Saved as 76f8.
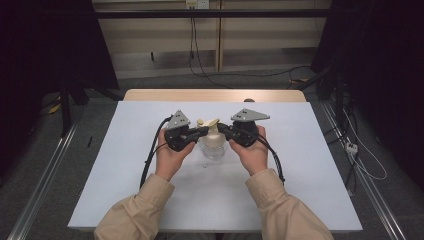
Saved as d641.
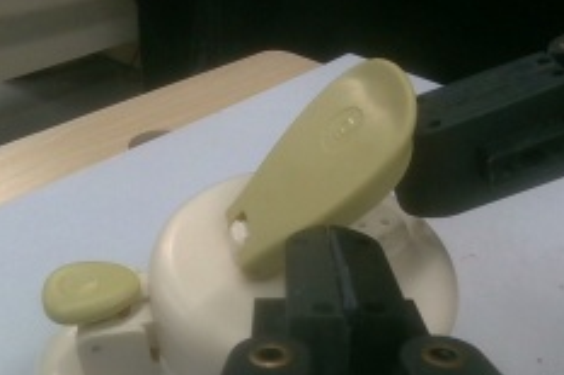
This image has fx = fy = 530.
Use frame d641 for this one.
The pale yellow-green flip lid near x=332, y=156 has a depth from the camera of 10 centimetres.
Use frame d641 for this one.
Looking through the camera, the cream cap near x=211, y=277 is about 11 centimetres away.
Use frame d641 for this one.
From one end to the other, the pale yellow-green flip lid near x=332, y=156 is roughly 5 centimetres.
